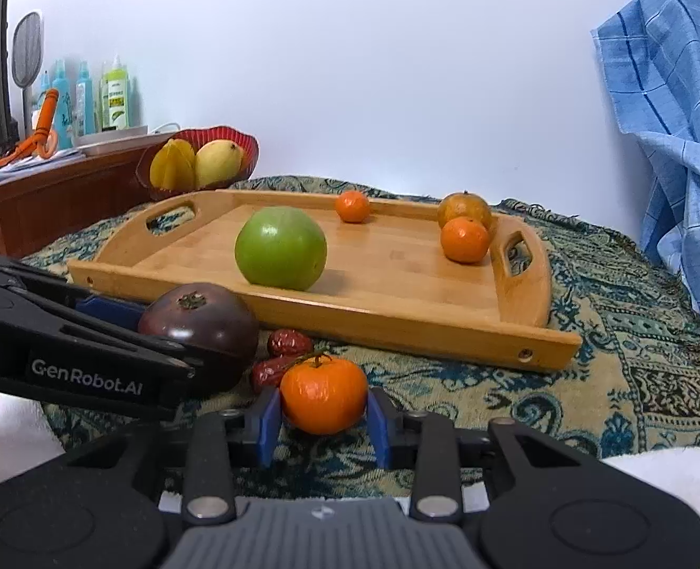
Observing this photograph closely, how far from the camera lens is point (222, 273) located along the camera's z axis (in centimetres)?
29.6

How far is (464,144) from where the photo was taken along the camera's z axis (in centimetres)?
69.6

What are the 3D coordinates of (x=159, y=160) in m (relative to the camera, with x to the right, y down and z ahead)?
(-0.290, -0.194, 0.534)

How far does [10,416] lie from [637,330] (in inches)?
17.04

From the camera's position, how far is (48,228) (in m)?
0.489

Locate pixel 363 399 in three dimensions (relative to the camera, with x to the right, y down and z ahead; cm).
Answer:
(0.5, 4.2, 14.2)

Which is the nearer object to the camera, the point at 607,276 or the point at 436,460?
the point at 436,460

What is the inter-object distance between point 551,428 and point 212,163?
56.7 cm

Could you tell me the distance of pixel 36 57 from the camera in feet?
2.188

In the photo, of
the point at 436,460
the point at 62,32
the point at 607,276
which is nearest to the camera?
the point at 436,460

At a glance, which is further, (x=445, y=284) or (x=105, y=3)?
(x=105, y=3)

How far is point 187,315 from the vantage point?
0.589 feet

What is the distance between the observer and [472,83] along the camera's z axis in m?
0.646

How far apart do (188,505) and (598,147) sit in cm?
81.7

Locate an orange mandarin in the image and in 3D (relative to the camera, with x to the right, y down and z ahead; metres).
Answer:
(323,394), at (-0.009, 0.038, 0.134)

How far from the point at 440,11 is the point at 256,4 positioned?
1.270ft

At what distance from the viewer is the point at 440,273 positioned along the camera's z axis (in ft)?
0.999

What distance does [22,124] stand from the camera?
2.478 feet
